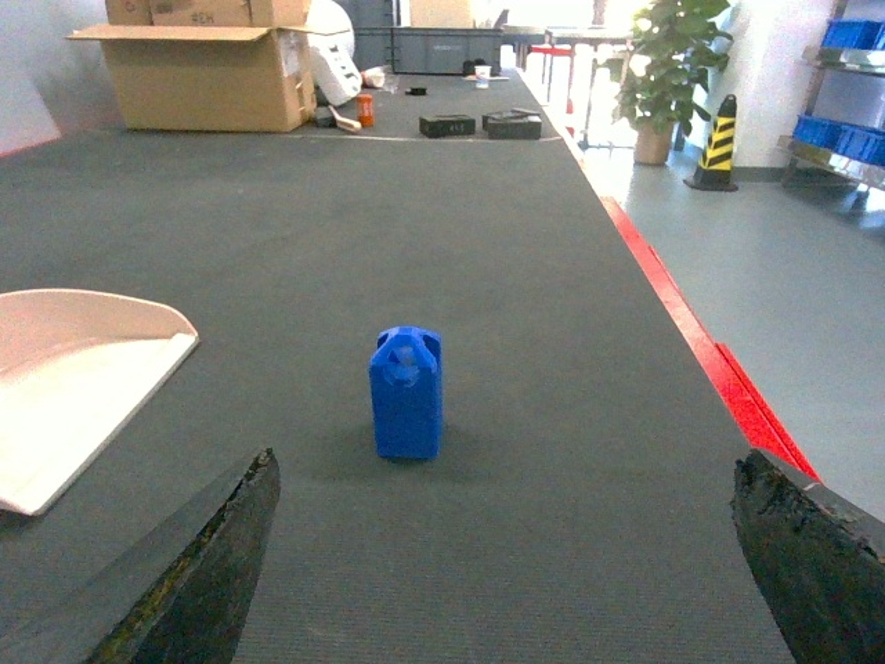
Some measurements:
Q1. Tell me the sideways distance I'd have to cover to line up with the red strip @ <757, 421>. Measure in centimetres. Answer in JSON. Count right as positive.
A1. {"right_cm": 23.6}

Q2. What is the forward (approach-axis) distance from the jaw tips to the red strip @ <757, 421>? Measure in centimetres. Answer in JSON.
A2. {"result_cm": 27.5}

